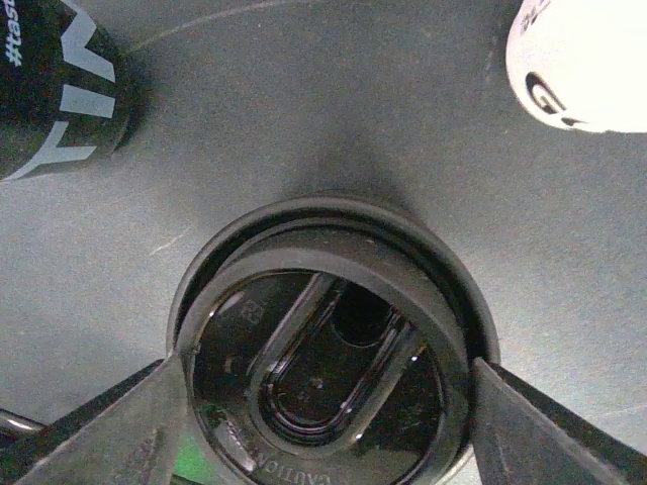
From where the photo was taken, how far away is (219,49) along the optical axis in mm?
163

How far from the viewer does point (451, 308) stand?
9.6cm

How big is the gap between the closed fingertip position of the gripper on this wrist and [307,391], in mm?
8

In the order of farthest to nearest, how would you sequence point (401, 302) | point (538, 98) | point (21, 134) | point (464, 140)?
point (464, 140) > point (538, 98) > point (21, 134) > point (401, 302)

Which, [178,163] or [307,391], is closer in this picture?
[307,391]

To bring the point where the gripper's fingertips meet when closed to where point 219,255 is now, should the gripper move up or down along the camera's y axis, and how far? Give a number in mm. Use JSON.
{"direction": "up", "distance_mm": 30}

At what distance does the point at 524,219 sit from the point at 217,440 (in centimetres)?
14.3

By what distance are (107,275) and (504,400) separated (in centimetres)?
17.4

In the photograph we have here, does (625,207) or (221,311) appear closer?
(221,311)

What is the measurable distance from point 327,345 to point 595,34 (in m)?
0.098

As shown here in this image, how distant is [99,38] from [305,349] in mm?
128

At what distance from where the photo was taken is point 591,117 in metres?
0.123

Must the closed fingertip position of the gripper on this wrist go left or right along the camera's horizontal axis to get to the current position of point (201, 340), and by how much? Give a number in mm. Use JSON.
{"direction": "left", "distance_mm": 30}

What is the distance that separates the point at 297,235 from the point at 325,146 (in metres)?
0.085

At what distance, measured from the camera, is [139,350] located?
19.0 centimetres

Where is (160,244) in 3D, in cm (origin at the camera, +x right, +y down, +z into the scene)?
(-7.4, 0.0, 17.9)

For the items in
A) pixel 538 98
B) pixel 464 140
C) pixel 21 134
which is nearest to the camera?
pixel 21 134

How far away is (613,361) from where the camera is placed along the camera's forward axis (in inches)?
6.91

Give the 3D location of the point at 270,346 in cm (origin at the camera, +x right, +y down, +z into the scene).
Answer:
(-1.3, 2.4, 9.6)

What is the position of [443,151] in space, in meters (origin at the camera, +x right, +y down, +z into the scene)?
(0.049, -0.039, 0.164)

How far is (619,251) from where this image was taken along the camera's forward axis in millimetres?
167

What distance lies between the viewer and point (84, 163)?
0.152 m

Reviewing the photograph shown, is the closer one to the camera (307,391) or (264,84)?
(307,391)

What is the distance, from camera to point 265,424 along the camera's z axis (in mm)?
99

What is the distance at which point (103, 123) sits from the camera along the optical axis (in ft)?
0.464

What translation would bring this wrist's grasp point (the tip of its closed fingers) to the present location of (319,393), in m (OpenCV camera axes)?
(-0.002, 0.005, 0.005)
